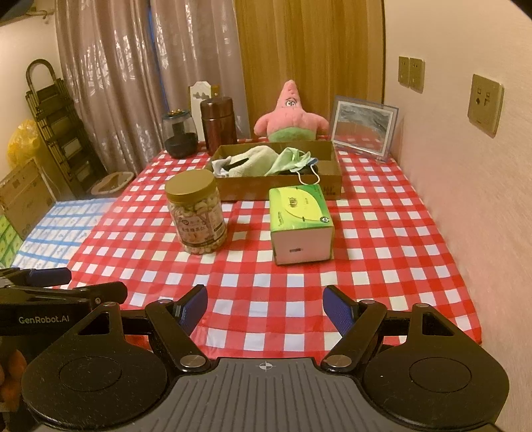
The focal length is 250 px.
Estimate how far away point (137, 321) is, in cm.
8.6
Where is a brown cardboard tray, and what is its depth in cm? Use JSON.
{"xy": [329, 181], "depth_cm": 52.7}
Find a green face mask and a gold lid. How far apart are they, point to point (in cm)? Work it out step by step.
Green face mask: pixel (294, 158), depth ~ 56.7 cm
Gold lid: pixel (191, 185), depth ~ 40.8 cm
Offset in the image plane ~ 21.6 cm
Depth offset = 56.7 - 40.8 = 15.9 cm
Distance = sqrt(offset in the image plane**2 + depth offset**2) = sqrt(21.6**2 + 15.9**2) = 26.8 cm
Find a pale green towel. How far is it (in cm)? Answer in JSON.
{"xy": [256, 160], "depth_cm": 57.1}
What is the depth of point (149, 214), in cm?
58.6
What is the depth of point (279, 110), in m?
0.733
